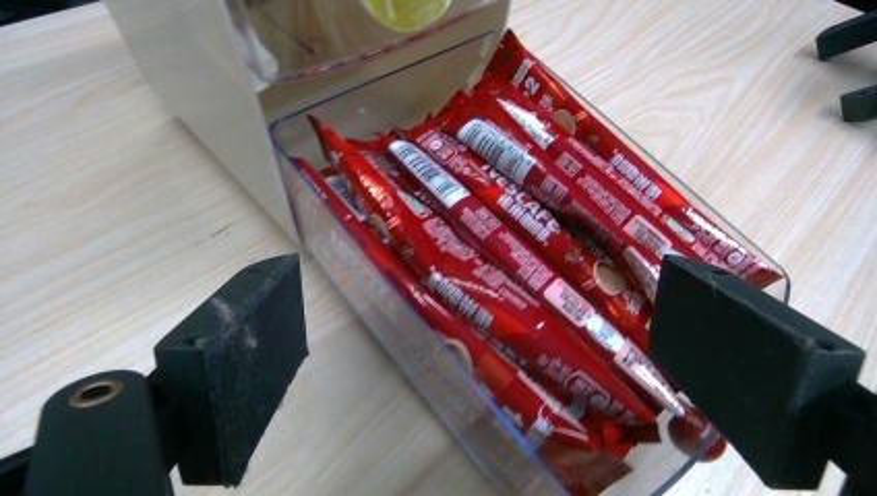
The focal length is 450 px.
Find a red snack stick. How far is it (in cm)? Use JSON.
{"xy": [489, 300], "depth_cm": 13.3}
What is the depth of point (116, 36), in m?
0.32
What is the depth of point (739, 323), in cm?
7.4
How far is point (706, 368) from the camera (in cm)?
8.2
